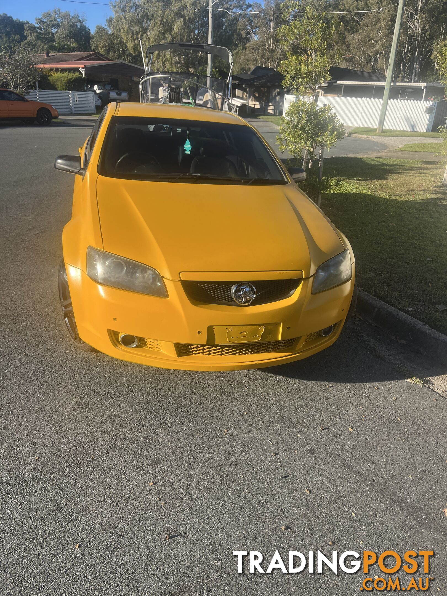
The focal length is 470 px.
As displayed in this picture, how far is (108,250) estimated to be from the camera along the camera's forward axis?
9.19 feet

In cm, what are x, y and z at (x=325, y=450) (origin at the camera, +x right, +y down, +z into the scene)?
(58, 86, 265)

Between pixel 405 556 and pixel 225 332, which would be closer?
pixel 405 556

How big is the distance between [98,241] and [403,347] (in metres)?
2.58

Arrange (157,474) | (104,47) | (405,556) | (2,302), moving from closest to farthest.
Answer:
(405,556) < (157,474) < (2,302) < (104,47)

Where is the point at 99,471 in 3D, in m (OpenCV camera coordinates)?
(-0.63, 0.89, 2.40)

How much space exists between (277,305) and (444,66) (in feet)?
23.4

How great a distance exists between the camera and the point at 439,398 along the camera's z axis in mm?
3215

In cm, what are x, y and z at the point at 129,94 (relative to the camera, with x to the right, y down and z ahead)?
(-912, -1978, 4556)

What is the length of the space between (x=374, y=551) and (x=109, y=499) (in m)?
1.23

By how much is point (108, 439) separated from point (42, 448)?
34 cm

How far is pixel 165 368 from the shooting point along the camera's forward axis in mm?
2914

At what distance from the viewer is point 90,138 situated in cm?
508

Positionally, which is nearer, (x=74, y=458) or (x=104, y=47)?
(x=74, y=458)

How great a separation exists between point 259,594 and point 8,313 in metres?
3.07

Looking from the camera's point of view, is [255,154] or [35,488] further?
[255,154]

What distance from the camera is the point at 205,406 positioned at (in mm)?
2971

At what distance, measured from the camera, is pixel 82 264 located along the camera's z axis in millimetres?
2855

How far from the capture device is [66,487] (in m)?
2.29

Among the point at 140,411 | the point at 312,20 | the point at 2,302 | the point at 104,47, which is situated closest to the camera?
the point at 140,411

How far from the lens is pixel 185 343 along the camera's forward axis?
2748 millimetres

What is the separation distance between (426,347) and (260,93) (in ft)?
167

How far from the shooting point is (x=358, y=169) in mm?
11812
